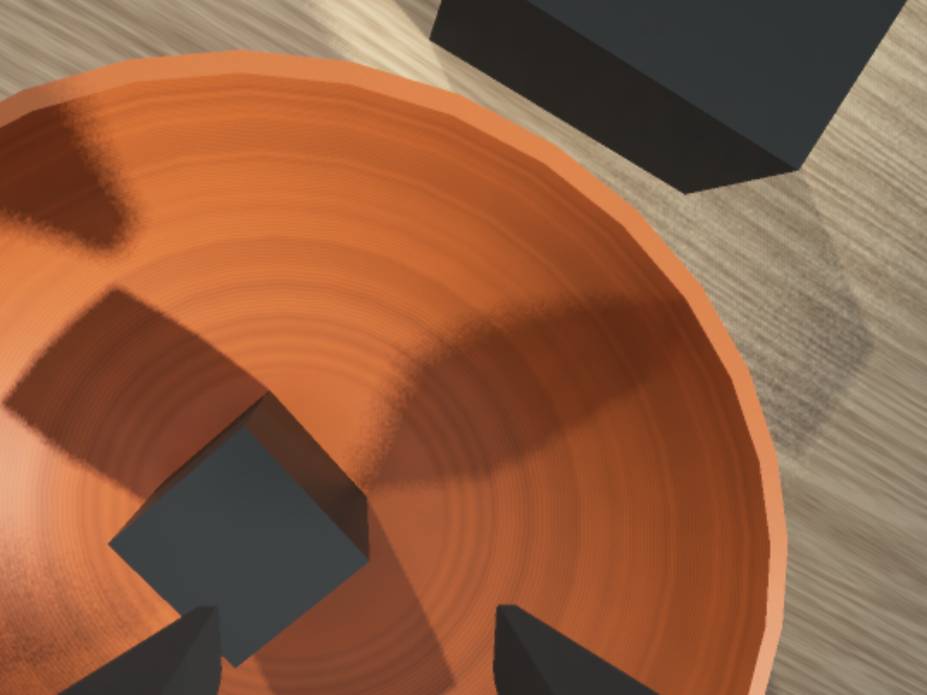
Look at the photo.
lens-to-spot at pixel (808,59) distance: 10.8 cm
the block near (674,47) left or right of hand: Right
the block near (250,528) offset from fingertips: 2.1 cm to the left, 0.3 cm up and 3.3 cm forward
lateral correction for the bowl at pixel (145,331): Left
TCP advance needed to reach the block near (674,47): 3.3 cm
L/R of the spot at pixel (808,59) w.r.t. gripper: Right
